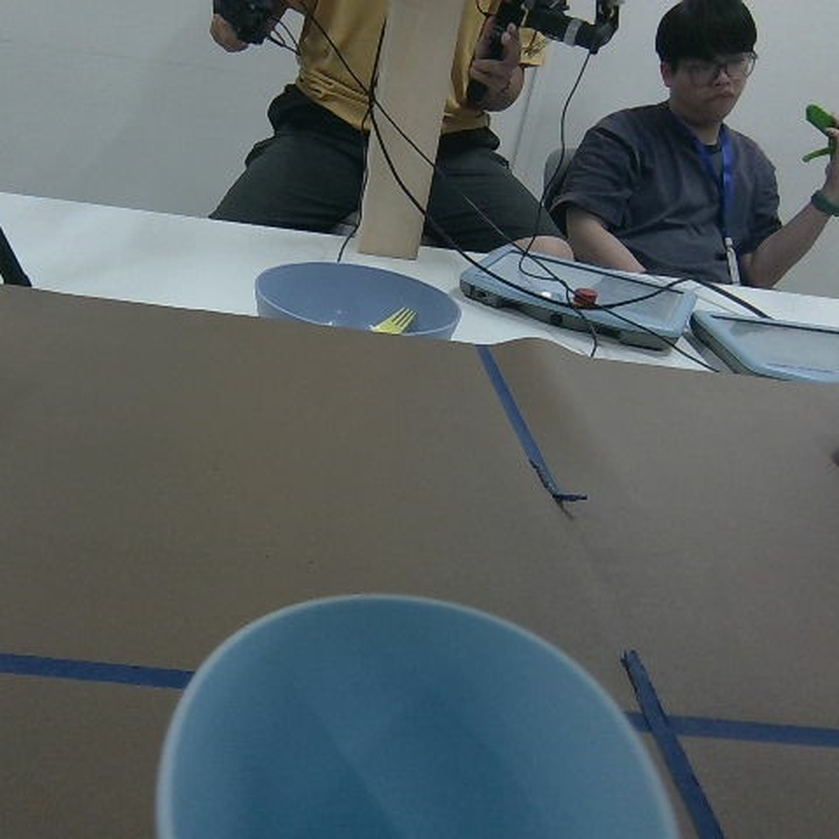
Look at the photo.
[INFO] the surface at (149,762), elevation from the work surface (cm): 0
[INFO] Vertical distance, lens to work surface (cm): 24
